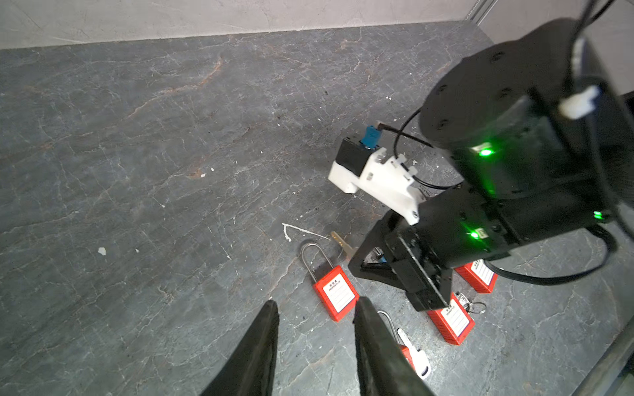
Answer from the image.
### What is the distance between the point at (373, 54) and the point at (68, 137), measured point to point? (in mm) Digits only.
545

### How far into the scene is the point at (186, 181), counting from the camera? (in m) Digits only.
0.298

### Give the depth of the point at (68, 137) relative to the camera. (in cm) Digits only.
29.0

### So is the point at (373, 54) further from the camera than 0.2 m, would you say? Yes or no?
yes

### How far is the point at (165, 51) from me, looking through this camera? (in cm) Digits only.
37.9

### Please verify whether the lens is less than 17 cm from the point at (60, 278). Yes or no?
no

